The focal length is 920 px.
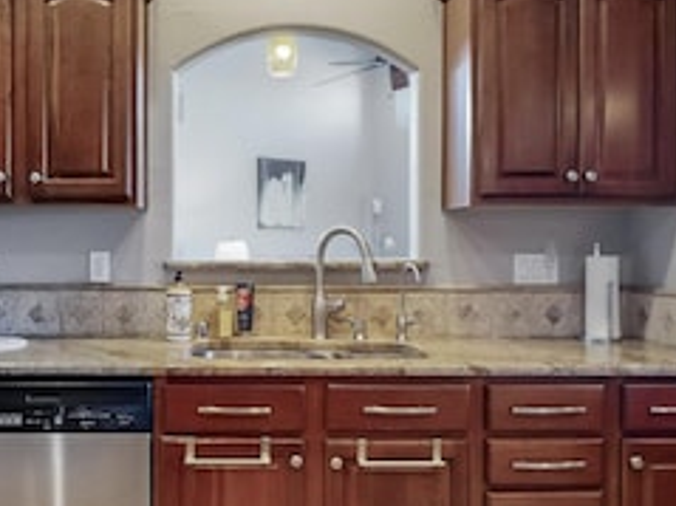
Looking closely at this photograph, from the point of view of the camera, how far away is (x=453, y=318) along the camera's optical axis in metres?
3.48

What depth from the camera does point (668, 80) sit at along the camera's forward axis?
3.16 m

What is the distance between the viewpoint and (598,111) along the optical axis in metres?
3.14

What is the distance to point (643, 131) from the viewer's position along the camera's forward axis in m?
3.16

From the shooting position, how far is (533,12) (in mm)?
3114

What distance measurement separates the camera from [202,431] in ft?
8.73

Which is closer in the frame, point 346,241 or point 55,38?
point 55,38

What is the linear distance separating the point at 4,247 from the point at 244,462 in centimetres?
129

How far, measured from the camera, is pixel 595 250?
3495mm

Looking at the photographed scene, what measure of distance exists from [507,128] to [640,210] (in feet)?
2.28

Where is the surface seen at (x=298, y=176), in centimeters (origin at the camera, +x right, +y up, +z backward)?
(-16, 29, -348)

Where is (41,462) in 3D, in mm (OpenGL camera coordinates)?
(-867, -610, -2590)

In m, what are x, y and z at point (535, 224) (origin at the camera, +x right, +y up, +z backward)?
(0.71, 0.11, -3.53)

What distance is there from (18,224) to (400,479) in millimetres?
1647

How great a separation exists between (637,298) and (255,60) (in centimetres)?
163

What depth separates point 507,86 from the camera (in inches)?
123

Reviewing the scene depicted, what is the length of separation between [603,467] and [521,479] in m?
0.24

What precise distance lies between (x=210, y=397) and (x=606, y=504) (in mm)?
1197

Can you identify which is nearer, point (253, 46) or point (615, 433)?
point (615, 433)

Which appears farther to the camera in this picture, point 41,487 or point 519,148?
point 519,148

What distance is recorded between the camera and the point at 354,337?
3398 mm
